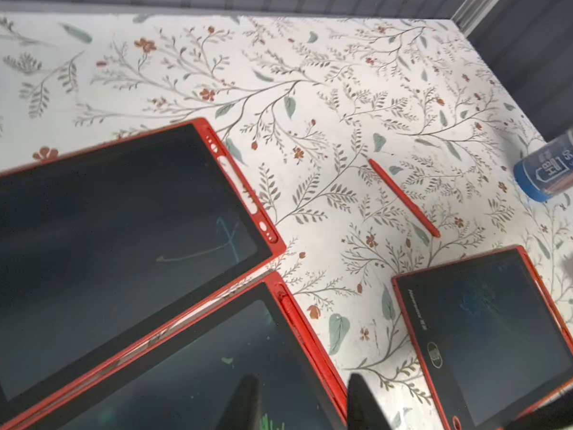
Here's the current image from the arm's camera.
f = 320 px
**Question:** Next, the distance between the spot at pixel <391, 358> and the spot at pixel <571, 185>. Give it in centimeters.
**Answer:** 37.8

**Question:** How far does the spot at pixel <52, 135> lie from the point of view of this shot? Give it in centimeters.
**Answer:** 25.4

**Question:** At what distance from the camera does the spot at pixel <412, 291> appear? Give it in centimeters.
**Answer:** 30.8

**Question:** whats closer to the camera the spot at pixel <560, 155> or the spot at pixel <543, 9>
**Answer:** spot at pixel <560, 155>

